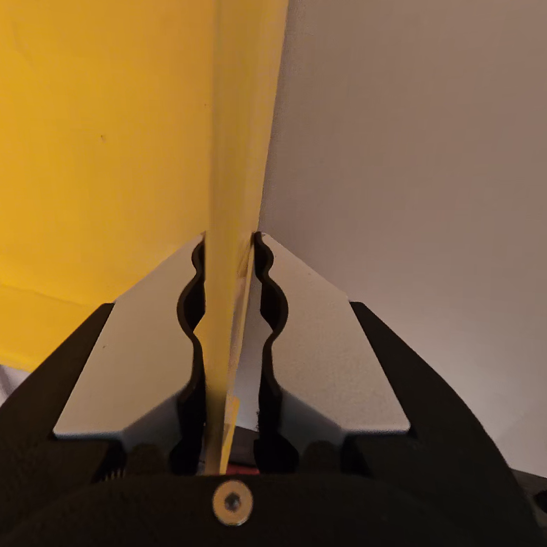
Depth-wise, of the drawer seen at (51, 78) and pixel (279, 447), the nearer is the drawer seen at (51, 78).
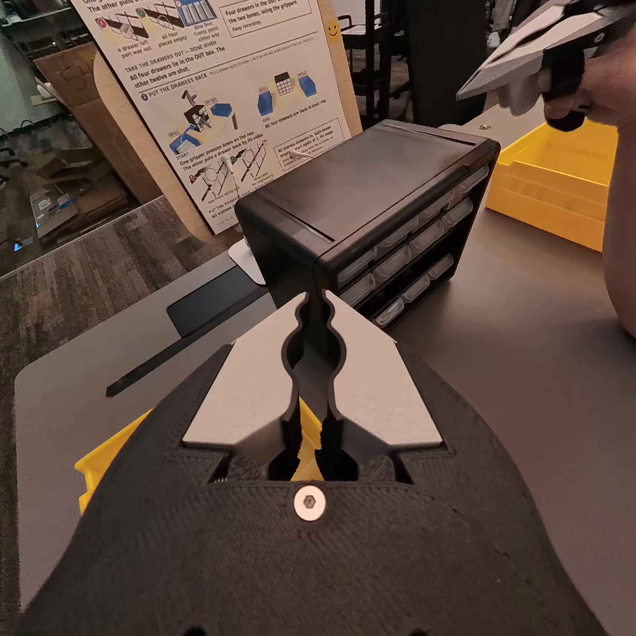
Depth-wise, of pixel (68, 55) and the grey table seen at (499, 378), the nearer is the grey table seen at (499, 378).
